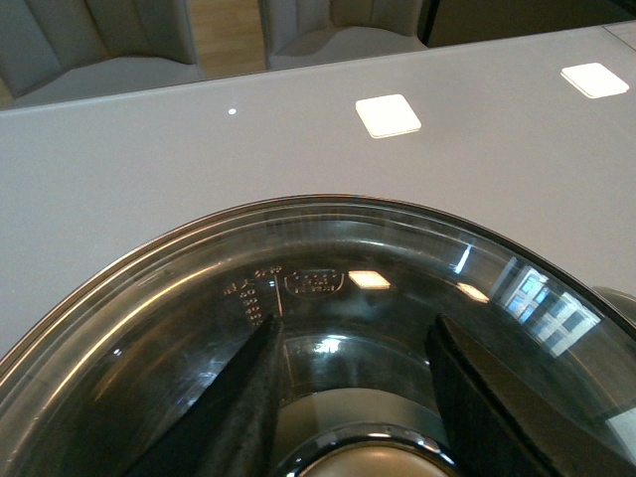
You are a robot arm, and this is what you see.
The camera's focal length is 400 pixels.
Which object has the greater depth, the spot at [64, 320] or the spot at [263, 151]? the spot at [263, 151]
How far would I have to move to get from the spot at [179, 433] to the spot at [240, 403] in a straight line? roughly 11 millimetres
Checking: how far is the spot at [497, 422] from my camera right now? roughly 67 millimetres
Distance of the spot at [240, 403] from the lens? roughly 69 millimetres
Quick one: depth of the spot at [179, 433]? roughly 63 millimetres
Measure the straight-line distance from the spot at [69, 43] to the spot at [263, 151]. roughly 900 millimetres
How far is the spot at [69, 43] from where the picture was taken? roughly 977 millimetres
